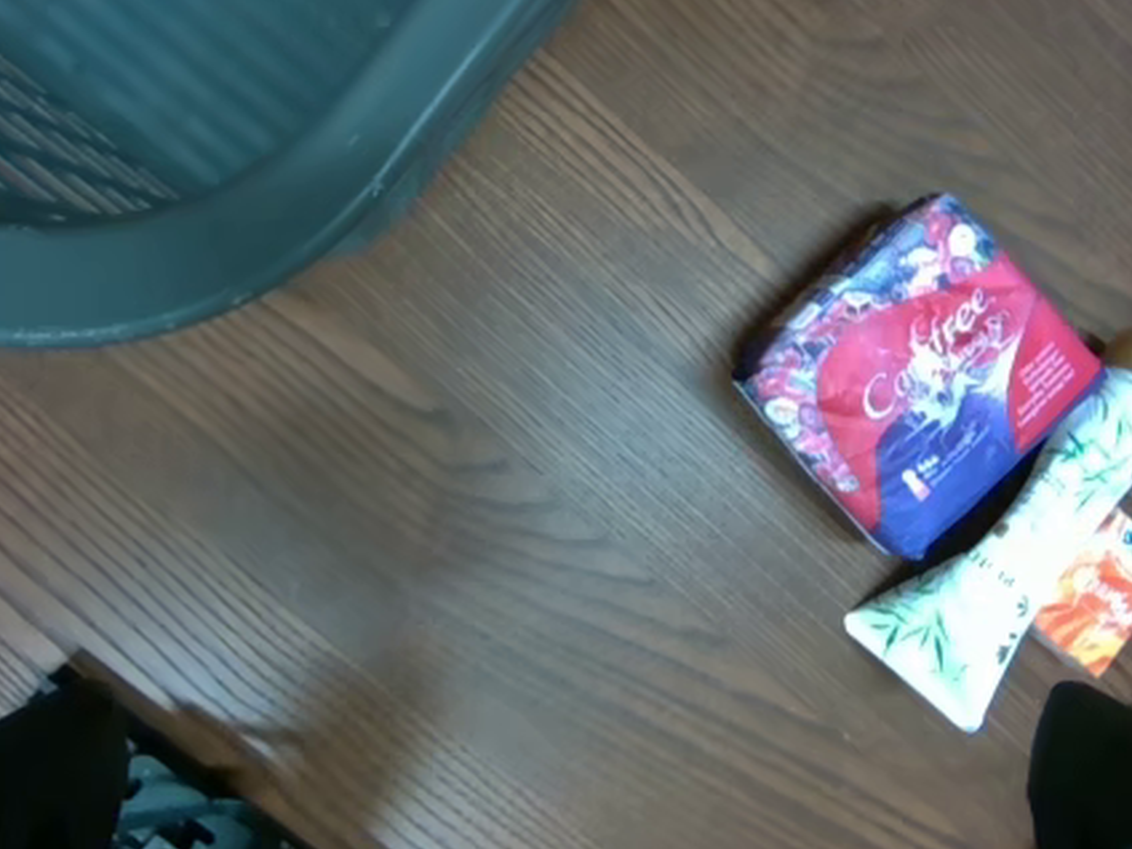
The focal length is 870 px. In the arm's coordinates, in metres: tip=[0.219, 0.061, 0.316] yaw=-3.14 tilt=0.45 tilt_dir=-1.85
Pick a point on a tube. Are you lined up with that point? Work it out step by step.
Tube: pixel (943, 626)
Spot straight below the gripper: (471, 476)
Offset right in the picture ≈ 0.219 m
Offset up in the picture ≈ -0.066 m
Picture right, in the arm's axes = (cos(yaw), sin(yaw)) = (cos(-3.14), sin(-3.14)) = (-1.000, -0.002)
Picture up, in the arm's axes = (-sin(yaw), cos(yaw)) = (0.002, -1.000)
Move = offset right × picture right + offset up × picture up = 0.219 × (-1.000, -0.002) + (-0.066) × (0.002, -1.000) = (-0.219, 0.066) m
New position = tip + move = (0.219, 0.061) + (-0.219, 0.066) = (0.000, 0.127) m
Distance to move = √((-0.219)² + 0.066²) = 0.229 m
Lined up (within 0.02 m)? 0.229 ≥ 0.02, so no
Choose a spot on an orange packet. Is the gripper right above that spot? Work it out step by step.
Orange packet: pixel (1122, 572)
Spot straight below the gripper: (471, 476)
Offset right in the picture ≈ 0.320 m
Offset up in the picture ≈ -0.045 m
Picture right, in the arm's axes = (cos(yaw), sin(yaw)) = (cos(-3.14), sin(-3.14)) = (-1.000, -0.002)
Picture up, in the arm's axes = (-sin(yaw), cos(yaw)) = (0.002, -1.000)
Move = offset right × picture right + offset up × picture up = 0.320 × (-1.000, -0.002) + (-0.045) × (0.002, -1.000) = (-0.320, 0.044) m
New position = tip + move = (0.219, 0.061) + (-0.320, 0.044) = (-0.101, 0.105) m
Distance to move = √((-0.320)² + 0.044²) = 0.323 m
Lined up (within 0.02 m)? 0.323 ≥ 0.02, so no
